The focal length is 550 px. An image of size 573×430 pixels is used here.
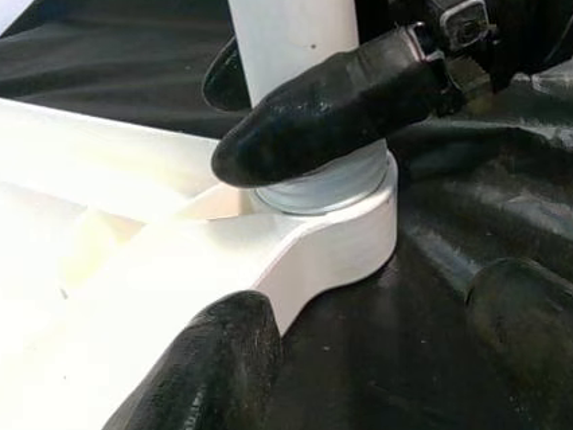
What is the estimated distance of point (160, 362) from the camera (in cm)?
7.3

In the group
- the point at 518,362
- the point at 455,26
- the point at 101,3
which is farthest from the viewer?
the point at 101,3

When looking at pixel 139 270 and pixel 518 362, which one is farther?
pixel 139 270

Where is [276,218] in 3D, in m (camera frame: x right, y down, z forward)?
(-0.003, 0.001, 0.177)

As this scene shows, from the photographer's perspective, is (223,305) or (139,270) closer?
(223,305)

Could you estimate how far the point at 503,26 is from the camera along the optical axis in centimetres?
14.4

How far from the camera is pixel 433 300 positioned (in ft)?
0.57

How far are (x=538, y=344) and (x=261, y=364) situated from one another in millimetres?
43

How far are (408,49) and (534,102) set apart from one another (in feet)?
0.35

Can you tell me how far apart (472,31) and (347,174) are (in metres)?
0.05

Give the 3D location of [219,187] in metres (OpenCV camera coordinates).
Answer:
(-0.022, -0.009, 0.189)

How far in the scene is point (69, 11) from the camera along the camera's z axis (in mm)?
455

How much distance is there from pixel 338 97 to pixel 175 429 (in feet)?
0.33

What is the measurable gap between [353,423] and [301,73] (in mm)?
98

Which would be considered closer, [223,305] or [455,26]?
[223,305]

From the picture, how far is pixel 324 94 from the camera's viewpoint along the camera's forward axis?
0.474ft

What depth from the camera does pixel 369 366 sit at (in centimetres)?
16.3

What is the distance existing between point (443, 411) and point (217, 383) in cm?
9.5

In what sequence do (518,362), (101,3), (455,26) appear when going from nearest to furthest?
1. (518,362)
2. (455,26)
3. (101,3)

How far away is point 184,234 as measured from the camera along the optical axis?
0.599ft

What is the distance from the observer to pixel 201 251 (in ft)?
0.57

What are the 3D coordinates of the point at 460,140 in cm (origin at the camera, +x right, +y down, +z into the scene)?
(7.1, -3.0, 21.7)

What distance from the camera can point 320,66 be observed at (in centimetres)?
14.9
